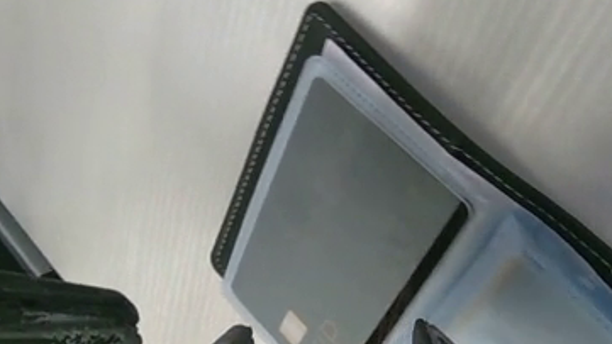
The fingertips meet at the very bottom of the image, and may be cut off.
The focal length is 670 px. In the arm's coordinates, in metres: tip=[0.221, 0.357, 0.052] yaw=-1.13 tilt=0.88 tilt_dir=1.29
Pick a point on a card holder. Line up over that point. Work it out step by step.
Card holder: pixel (372, 221)
Where the gripper would land: (412, 299)
Gap right in the picture ≈ -0.014 m
Gap up in the picture ≈ 0.018 m
Picture right, in the arm's axes = (cos(yaw), sin(yaw)) = (cos(-1.13), sin(-1.13)) = (0.427, -0.904)
Picture up, in the arm's axes = (-sin(yaw), cos(yaw)) = (0.904, 0.427)
Move = gap right × picture right + gap up × picture up = -0.014 × (0.427, -0.904) + 0.018 × (0.904, 0.427) = (0.010, 0.020) m
New position = tip + move = (0.221, 0.357) + (0.010, 0.020) = (0.231, 0.377) m
Length of the move = √(0.010² + 0.020²) = 0.022 m
Lined up before the move (within 0.02 m)? 0.022 ≥ 0.02, so no
